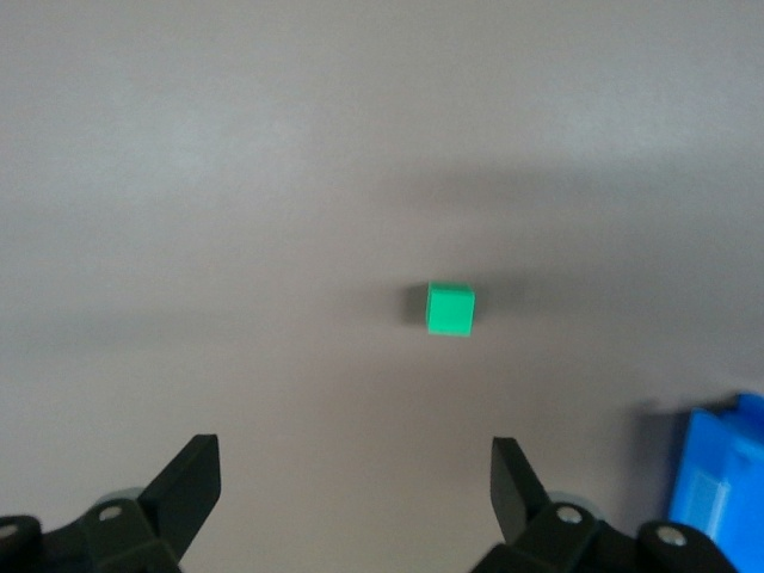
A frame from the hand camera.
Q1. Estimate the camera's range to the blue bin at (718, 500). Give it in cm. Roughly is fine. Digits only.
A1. 39

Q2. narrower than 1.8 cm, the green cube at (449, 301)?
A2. No.

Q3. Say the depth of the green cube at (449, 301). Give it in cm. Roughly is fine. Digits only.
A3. 37

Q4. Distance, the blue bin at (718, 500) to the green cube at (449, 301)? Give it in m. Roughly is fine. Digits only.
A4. 0.29

